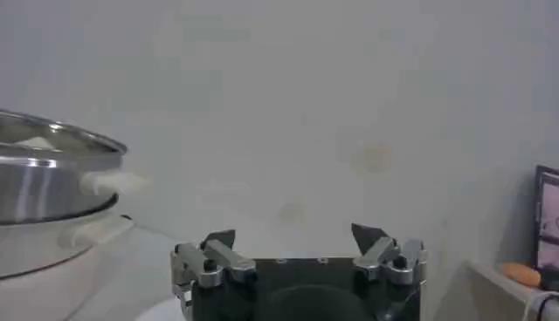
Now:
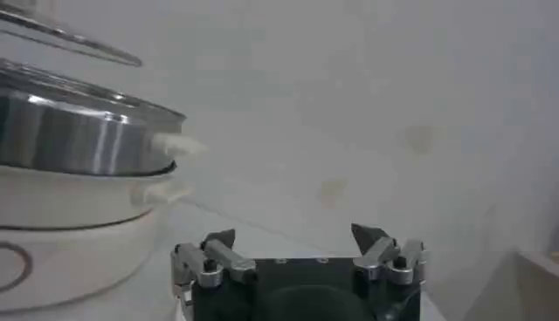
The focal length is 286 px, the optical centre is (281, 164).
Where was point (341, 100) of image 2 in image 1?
[296, 123]
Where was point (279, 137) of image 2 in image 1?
[238, 160]
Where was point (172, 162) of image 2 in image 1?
[112, 197]
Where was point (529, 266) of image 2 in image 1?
[478, 277]
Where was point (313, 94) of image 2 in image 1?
[269, 118]
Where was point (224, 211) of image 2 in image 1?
[184, 236]
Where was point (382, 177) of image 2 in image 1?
[339, 197]
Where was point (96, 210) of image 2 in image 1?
[20, 258]
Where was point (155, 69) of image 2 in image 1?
[110, 95]
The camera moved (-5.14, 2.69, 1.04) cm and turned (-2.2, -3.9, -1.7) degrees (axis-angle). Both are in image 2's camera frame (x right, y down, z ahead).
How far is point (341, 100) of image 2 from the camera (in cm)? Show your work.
Same point in image 1: (296, 123)
Lens distortion: small
Without the rotation = (296, 123) rotated by (2.2, 3.9, 1.7) degrees = (317, 112)
Disparity in x = 317 - 341 = -24 px
Pixels from centre = 317 - 281 = 36 px
Depth = (focal length * move right - pixels from centre * move ahead) / disparity = (286 * (-5.14) - 36 * 1.04) / (-24) = (-1470.04 - 37.44) / (-24) = -1507.48 / (-24) = 62.8 cm
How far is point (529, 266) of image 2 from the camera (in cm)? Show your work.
Same point in image 1: (478, 277)
Lens distortion: small
Without the rotation = (478, 277) rotated by (2.2, 3.9, 1.7) degrees = (501, 276)
Disparity in x = 501 - 529 = -28 px
Pixels from centre = 501 - 281 = 220 px
Depth = (focal length * move right - pixels from centre * move ahead) / disparity = (286 * (-5.14) - 220 * 1.04) / (-28) = (-1470.04 - 228.8) / (-28) = -1698.84 / (-28) = 60.7 cm
